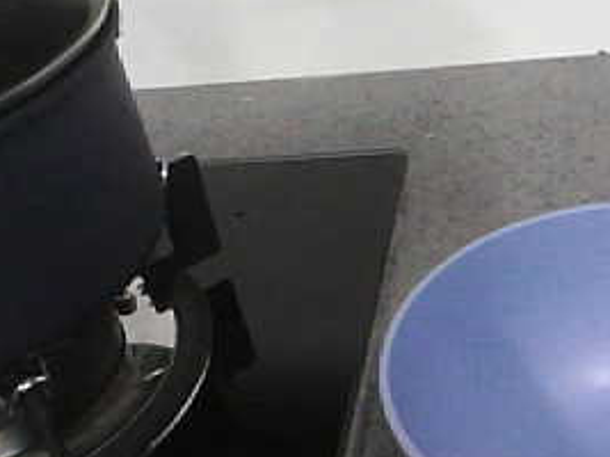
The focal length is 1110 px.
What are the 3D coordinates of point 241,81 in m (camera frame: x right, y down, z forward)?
(-0.037, -0.087, 0.680)

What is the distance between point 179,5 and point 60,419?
0.305 meters

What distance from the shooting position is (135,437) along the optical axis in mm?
422

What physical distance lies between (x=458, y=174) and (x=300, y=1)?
0.524 feet

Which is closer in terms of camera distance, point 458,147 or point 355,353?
point 355,353

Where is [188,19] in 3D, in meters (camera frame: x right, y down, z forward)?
(-0.065, -0.119, 0.663)

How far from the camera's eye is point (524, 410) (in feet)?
1.276

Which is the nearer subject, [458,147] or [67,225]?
[67,225]

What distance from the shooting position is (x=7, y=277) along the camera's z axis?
1.203 feet

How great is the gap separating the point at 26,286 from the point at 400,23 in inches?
13.16

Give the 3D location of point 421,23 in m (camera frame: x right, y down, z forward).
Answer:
(0.066, -0.117, 0.640)

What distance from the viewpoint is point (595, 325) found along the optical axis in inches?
15.51

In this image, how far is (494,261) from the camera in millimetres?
377

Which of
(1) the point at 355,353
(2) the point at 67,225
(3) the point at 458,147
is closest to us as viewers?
(2) the point at 67,225

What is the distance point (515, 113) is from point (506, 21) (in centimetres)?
7.2

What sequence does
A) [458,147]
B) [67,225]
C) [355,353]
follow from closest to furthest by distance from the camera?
[67,225], [355,353], [458,147]

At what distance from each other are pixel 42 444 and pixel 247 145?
23.3cm

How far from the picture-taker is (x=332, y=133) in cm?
60.5

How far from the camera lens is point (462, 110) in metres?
0.597

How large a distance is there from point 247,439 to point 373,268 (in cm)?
10.8

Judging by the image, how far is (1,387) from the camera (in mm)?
389

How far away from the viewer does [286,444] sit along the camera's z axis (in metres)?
0.412
